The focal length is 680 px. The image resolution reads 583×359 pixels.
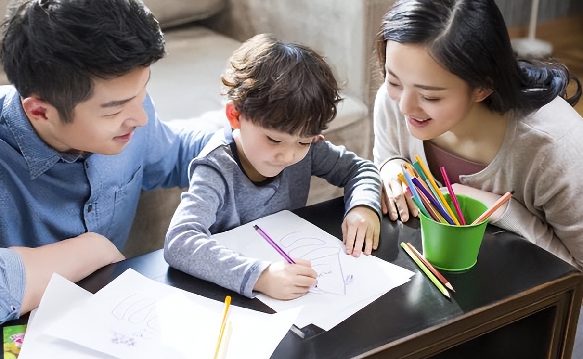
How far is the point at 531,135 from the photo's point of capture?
3.80 ft

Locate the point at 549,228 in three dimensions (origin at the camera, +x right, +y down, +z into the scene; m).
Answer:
(0.48, 0.09, 1.26)

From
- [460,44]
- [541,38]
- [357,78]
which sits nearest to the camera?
[460,44]

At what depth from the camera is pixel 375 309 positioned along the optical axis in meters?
0.89

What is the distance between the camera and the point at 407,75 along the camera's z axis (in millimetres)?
1104

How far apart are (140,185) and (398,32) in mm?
575

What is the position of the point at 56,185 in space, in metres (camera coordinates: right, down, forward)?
(-0.39, 0.01, 1.12)

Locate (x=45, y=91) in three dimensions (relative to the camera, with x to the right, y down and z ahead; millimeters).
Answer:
(-349, -125, 959)

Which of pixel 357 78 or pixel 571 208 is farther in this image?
pixel 357 78

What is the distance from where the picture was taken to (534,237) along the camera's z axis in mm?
1208

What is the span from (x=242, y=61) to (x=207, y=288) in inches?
14.8

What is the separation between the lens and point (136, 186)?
4.23 ft

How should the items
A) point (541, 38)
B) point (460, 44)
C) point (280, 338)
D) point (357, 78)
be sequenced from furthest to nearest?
point (541, 38), point (357, 78), point (460, 44), point (280, 338)

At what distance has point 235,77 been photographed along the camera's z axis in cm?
107

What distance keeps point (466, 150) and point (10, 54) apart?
80 cm

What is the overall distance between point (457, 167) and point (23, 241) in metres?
0.79

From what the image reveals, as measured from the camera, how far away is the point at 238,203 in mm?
1116

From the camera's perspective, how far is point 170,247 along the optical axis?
0.95 meters

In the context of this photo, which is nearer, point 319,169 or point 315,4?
point 319,169

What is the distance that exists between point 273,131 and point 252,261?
0.22 metres

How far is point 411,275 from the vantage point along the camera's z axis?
957 mm

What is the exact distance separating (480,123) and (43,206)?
78 cm

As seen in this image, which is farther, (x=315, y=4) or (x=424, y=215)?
(x=315, y=4)
